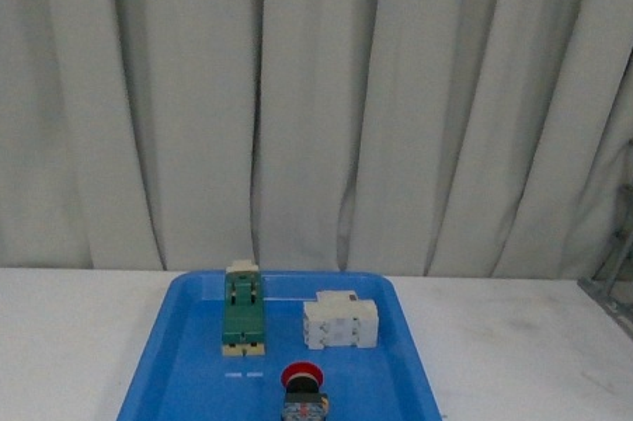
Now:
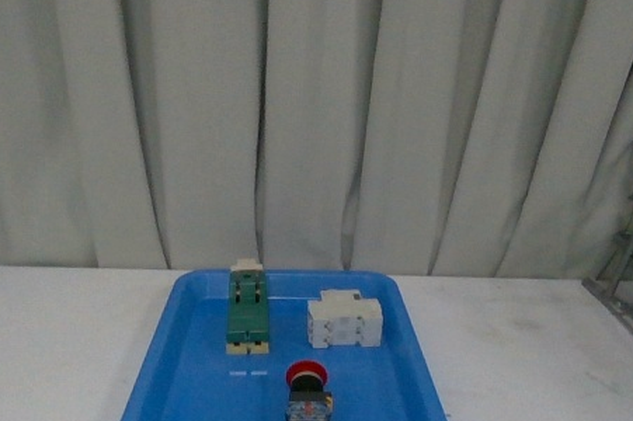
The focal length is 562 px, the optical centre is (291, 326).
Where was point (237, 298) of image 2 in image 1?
[233, 299]
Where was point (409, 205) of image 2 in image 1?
[404, 206]
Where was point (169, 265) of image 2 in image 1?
[164, 267]
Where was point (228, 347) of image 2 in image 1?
[223, 348]
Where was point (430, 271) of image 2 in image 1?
[426, 272]
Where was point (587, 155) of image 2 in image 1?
[582, 155]
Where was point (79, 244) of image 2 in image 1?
[74, 246]
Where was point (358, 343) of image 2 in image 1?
[354, 344]
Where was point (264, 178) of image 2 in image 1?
[260, 179]
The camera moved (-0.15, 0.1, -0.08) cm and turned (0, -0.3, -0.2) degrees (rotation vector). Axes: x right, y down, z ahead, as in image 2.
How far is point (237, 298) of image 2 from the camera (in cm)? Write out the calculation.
Match in image 1: (233, 299)
Lens distortion: small
Corrected for the turn = (233, 299) rotated by (0, 0.3, 0.2) degrees = (236, 299)
Shift in x = 236 − 237 = -1 px, too small to triangulate
Depth by eye ≈ 63.2 cm
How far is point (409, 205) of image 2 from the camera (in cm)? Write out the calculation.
Match in image 1: (404, 206)
Lens distortion: small
Corrected for the turn = (404, 206) rotated by (0, 0.3, 0.2) degrees = (407, 206)
Shift in x = 407 − 409 = -2 px, too small to triangulate
Depth by eye ≈ 68.5 cm
